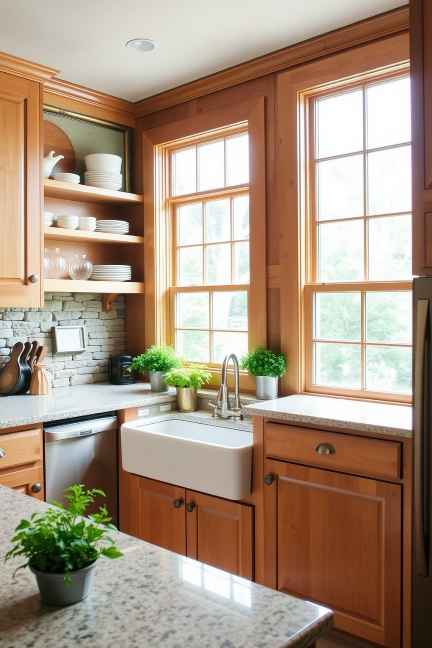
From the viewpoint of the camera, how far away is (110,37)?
291 cm

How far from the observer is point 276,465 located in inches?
99.0

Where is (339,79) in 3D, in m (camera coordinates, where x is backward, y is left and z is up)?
(-2.87, -0.62, 1.22)

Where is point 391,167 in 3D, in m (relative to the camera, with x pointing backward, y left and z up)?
(-2.79, -0.85, 0.76)

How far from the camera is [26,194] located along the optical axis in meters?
3.09

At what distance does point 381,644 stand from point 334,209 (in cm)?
201

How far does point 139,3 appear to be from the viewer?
2.59 metres

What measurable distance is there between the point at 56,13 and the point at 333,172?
1.55 metres

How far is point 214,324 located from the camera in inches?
142

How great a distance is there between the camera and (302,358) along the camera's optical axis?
10.1 ft

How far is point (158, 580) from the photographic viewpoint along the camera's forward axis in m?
1.01

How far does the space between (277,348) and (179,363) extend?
635 mm

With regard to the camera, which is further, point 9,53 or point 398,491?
point 9,53

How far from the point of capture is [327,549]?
2.34 m

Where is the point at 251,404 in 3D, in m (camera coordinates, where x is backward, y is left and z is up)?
(-2.89, -0.18, -0.41)

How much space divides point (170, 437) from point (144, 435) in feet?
0.56

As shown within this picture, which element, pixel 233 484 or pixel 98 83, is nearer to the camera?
pixel 233 484

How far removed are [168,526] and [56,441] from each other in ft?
2.25

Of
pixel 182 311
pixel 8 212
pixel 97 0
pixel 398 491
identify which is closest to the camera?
pixel 398 491

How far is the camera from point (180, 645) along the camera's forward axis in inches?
31.9

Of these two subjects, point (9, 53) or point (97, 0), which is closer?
point (97, 0)

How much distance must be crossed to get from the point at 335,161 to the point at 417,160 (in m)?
0.96

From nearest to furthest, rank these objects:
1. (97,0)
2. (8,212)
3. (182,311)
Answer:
(97,0) < (8,212) < (182,311)
